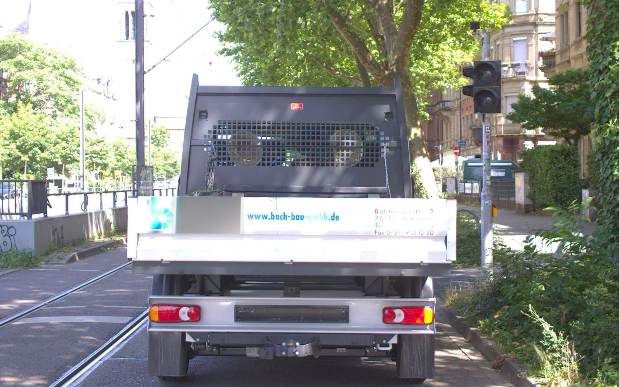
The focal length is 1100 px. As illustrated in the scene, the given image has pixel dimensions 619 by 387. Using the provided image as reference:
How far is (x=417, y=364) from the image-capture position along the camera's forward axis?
299 inches

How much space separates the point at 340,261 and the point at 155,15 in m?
28.5

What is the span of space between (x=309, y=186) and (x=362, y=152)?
1.76 ft

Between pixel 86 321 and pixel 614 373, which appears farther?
pixel 86 321

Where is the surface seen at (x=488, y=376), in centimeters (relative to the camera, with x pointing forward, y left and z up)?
(862, -142, -145)

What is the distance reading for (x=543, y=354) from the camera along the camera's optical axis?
8.59m

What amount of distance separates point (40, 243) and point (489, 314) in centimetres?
1121

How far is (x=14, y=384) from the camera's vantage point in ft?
26.7

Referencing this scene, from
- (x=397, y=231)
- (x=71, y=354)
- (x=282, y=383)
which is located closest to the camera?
(x=397, y=231)

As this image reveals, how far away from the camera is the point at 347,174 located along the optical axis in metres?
9.21

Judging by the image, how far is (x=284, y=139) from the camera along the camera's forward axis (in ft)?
30.3

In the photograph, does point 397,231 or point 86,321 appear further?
point 86,321

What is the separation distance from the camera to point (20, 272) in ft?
58.6

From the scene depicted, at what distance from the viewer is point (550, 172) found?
38977mm

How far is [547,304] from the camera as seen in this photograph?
9736 millimetres

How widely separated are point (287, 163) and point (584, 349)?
2778mm

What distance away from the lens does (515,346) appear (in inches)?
363

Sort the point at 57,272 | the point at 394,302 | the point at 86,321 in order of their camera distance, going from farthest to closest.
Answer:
1. the point at 57,272
2. the point at 86,321
3. the point at 394,302

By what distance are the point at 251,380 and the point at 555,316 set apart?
2.71 meters

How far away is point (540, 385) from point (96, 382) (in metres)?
3.22

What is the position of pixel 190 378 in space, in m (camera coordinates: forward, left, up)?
(7.92, 0.84, -1.35)

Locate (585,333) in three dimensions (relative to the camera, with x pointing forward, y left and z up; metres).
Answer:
(8.43, -2.12, -1.09)

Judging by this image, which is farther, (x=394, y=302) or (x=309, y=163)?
(x=309, y=163)
